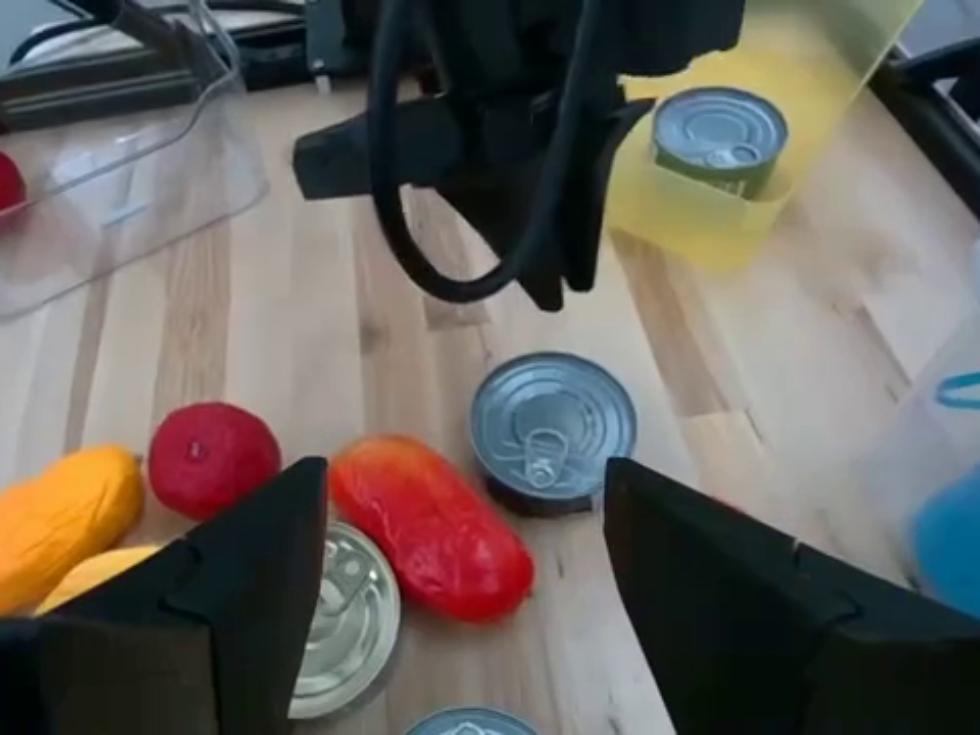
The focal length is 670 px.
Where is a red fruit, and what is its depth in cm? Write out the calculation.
Position in the image: (213, 450)
Edge pixels: (153, 490), (261, 421)
Apparent size = √((261 − 153)² + (490 − 421)²) = 128 px
Physical size ≈ 6.3 cm
Distance from the camera = focal length × physical size / apparent size = 670 × 6.3 / 128 = 33.0 cm
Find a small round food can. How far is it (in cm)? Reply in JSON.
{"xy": [717, 125], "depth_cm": 45.0}
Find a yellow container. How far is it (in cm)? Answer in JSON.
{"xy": [803, 60], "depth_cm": 52.0}
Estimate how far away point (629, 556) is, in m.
0.094
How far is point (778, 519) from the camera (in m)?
0.336
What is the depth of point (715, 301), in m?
0.412
